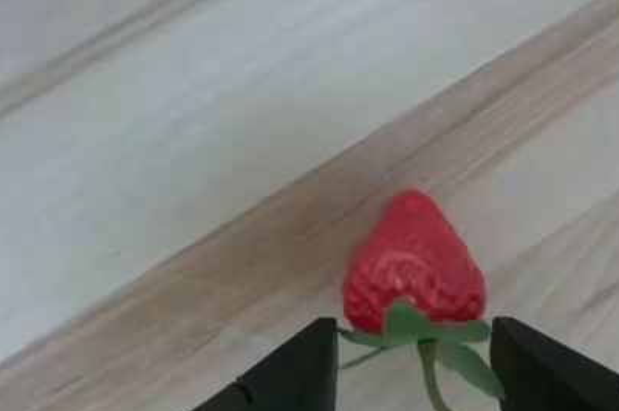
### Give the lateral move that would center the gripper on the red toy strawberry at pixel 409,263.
I'd say 0.1 in left.

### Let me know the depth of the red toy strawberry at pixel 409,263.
Close to 4.0 in.

